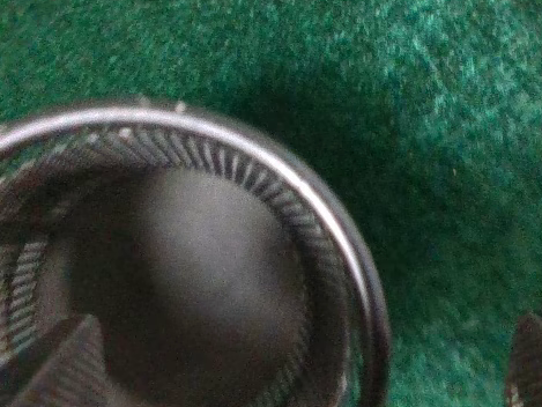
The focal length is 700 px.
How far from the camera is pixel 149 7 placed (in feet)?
0.694

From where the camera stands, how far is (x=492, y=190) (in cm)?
22.0

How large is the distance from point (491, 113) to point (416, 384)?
88mm

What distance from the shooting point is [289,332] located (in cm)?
20.8

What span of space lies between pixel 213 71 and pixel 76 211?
0.190 feet

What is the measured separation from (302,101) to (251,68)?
0.018 metres

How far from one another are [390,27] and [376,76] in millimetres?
16

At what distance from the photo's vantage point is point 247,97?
21.3 centimetres

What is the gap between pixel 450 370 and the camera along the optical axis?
0.218 metres

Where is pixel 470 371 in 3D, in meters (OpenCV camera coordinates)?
(0.062, 0.052, 0.219)

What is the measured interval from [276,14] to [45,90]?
0.239 feet

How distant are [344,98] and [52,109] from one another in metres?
0.117

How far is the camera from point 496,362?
0.220 m

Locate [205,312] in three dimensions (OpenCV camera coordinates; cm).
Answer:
(-1.9, 3.2, 20.7)

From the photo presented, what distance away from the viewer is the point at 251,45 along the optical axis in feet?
0.701

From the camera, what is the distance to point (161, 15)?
212 millimetres

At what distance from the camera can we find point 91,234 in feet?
0.667

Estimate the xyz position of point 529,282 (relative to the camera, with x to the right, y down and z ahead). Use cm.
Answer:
(8.1, 2.5, 22.1)
